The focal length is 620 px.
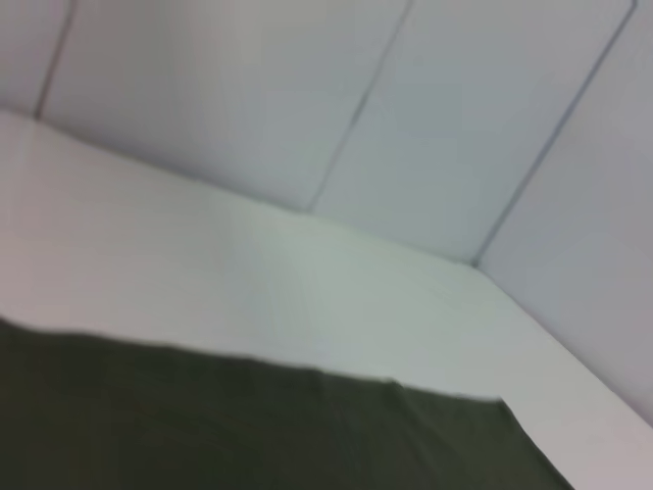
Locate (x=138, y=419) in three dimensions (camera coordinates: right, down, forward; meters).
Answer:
(-0.114, 0.107, 0.392)

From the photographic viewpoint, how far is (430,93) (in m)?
0.94

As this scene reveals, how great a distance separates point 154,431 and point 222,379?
88mm

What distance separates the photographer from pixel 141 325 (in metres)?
0.48

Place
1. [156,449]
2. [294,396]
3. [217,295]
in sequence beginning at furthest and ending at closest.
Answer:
[217,295] → [294,396] → [156,449]

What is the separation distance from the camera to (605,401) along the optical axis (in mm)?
849

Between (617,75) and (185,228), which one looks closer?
(185,228)

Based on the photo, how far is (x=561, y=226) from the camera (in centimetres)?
104.5

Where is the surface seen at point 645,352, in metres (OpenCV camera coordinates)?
(0.460, 0.147, 0.888)

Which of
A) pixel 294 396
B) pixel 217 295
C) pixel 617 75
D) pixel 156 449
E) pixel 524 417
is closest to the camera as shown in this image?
pixel 156 449

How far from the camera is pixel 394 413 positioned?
21.54 inches

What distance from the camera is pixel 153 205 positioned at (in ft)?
2.31

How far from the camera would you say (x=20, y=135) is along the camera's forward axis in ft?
2.30

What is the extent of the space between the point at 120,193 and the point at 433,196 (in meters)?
0.54

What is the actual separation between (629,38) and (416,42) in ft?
1.26

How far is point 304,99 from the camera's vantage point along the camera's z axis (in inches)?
34.00

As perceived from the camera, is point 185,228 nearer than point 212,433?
No

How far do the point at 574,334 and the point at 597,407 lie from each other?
0.618 feet

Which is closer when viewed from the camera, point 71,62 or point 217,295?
point 217,295

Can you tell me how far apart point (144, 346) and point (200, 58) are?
445mm

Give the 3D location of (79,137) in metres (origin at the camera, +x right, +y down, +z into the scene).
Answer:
(-0.298, -0.139, 0.776)

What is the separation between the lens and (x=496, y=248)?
114.0 centimetres

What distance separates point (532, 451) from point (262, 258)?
1.136 ft
